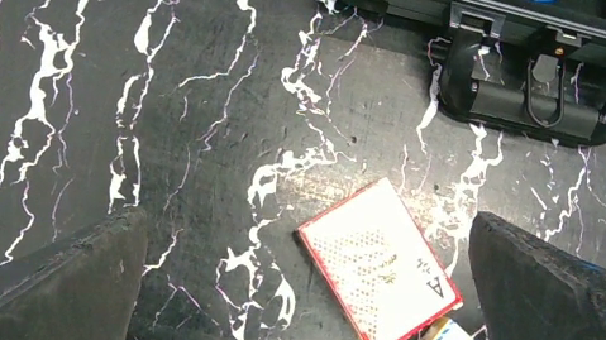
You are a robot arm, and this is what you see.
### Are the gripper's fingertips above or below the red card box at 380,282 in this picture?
above

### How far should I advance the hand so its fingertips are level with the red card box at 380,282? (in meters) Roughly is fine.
0.07

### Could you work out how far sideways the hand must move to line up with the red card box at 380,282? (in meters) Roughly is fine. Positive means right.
0.04

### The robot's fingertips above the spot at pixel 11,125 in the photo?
no

